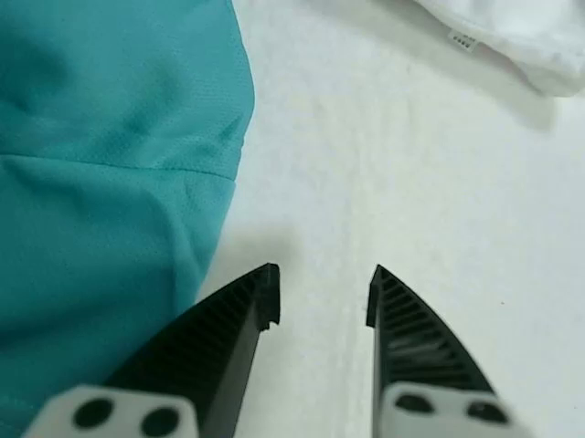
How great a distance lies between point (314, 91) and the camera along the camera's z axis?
16.9 centimetres

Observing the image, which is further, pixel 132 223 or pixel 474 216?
pixel 474 216

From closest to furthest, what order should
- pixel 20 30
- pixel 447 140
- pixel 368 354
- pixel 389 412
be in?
pixel 389 412
pixel 20 30
pixel 368 354
pixel 447 140

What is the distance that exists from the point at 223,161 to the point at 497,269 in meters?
0.126

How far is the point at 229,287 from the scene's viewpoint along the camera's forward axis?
118 millimetres

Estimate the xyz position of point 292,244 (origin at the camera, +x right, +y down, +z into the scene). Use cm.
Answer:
(-0.4, 0.9, 15.5)

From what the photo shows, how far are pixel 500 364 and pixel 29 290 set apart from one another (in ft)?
0.578

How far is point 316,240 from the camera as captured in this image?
0.158m

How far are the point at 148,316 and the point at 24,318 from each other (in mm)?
35

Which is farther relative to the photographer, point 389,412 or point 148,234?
point 148,234

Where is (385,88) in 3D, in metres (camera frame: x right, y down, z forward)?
(0.036, -0.057, 0.179)

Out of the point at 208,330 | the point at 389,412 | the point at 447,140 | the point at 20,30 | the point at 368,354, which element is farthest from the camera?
the point at 447,140

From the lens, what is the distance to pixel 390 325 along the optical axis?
102mm

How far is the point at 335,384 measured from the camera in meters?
0.151

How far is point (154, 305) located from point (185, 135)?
5.9 cm

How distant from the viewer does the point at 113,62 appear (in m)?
0.134

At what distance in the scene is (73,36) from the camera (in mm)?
128

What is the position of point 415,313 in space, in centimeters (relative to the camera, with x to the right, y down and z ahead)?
(2.9, 2.4, 10.7)

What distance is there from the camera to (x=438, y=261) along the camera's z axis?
17.3 cm

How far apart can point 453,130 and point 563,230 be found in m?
0.072

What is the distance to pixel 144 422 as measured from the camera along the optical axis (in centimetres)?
7.1

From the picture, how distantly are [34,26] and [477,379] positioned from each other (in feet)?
0.506

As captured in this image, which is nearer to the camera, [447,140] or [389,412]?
[389,412]
